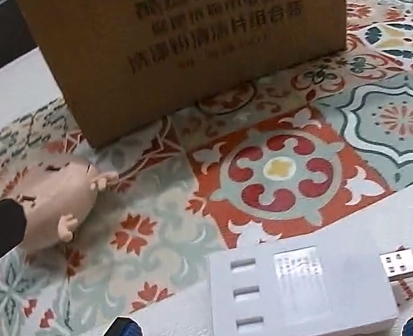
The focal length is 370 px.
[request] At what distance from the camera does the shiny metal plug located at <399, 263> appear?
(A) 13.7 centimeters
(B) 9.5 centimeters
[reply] A
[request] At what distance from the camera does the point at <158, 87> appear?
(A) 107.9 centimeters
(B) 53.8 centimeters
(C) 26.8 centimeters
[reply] C
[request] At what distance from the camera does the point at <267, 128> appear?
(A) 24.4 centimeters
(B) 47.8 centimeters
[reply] A
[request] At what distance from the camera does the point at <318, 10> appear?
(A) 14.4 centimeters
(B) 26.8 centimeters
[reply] B
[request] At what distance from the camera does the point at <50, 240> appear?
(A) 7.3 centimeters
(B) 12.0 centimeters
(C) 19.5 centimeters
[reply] C
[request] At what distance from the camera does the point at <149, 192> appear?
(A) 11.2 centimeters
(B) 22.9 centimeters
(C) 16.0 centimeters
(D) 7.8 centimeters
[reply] B
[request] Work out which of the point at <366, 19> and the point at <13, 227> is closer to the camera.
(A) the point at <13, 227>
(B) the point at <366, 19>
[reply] A
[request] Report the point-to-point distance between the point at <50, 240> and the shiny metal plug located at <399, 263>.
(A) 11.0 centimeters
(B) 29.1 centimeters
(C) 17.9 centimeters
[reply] C
